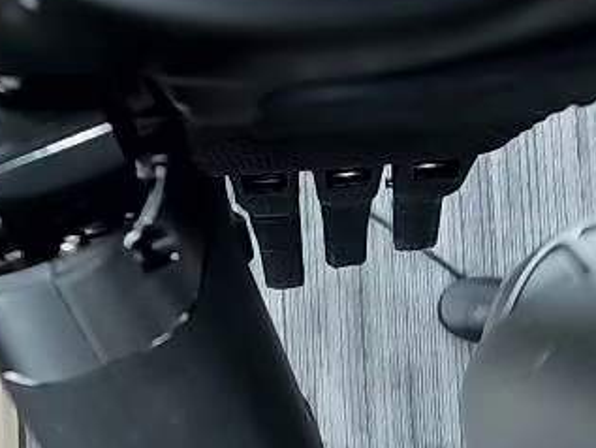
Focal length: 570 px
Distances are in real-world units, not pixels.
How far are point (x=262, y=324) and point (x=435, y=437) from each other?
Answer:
Approx. 523 millimeters
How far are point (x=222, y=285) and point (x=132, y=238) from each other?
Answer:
Approx. 14 millimeters
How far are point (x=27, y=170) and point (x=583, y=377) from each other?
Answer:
Approx. 150 millimeters
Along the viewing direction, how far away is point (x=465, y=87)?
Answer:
Approx. 60 millimeters
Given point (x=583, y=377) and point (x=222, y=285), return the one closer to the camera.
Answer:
Point (x=222, y=285)
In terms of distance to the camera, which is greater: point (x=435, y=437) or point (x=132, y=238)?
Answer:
Point (x=435, y=437)
